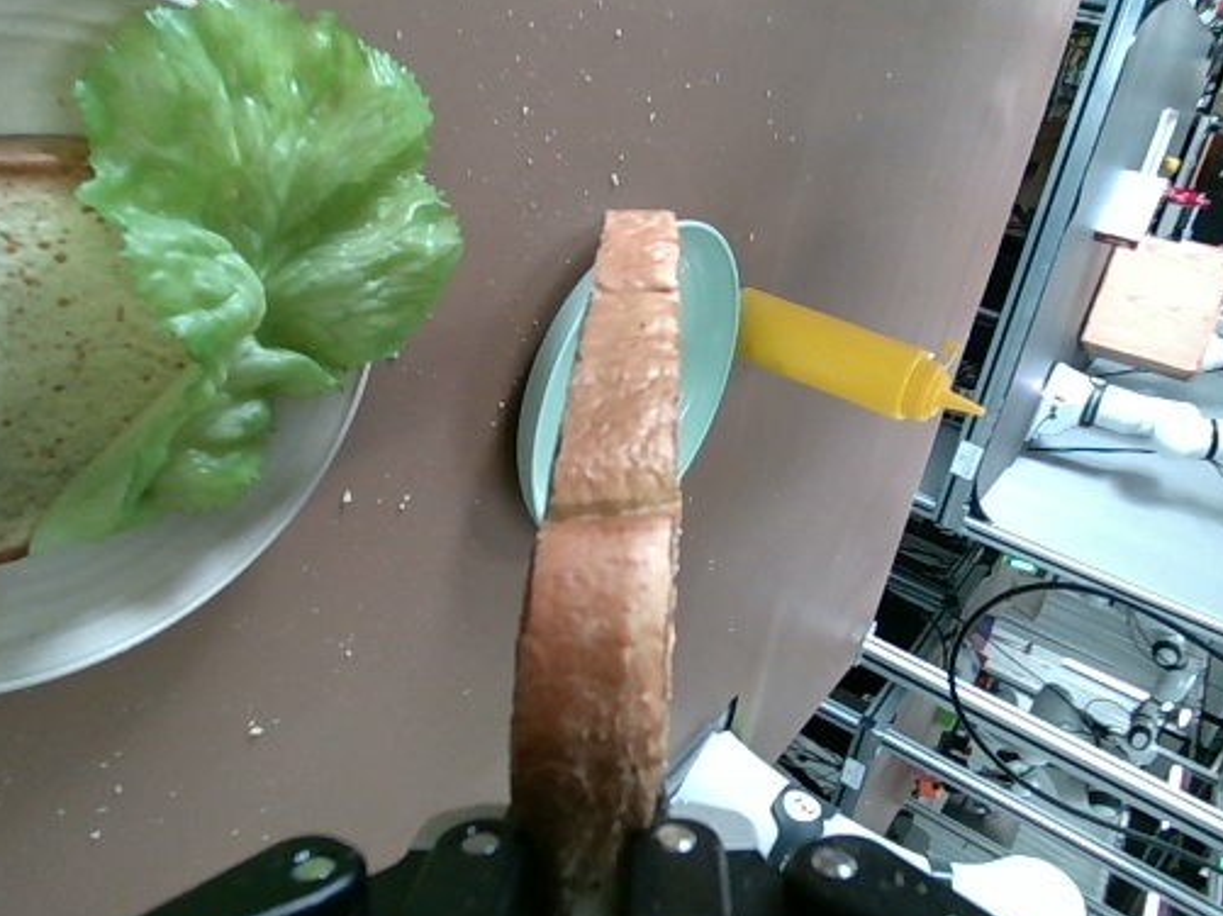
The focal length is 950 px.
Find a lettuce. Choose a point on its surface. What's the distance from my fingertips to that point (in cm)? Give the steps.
Where the fingertips would meet: at (599, 767), depth ≈ 16.4 cm
Lettuce: at (257, 144), depth ≈ 26.5 cm
Forward = object depth − fingertip depth = 26.5 − 16.4 = 10.1 cm
Right of the fingertips ≈ -10.3 cm
Down from the fingertips ≈ -13.7 cm
Straight-line distance = √(forward² + right² + down²) = √(10.1² + (-10.3)² + (-13.7)²) = 19.9 cm
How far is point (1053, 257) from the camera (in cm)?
208.4
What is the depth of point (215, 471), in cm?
30.3
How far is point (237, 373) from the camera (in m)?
0.289
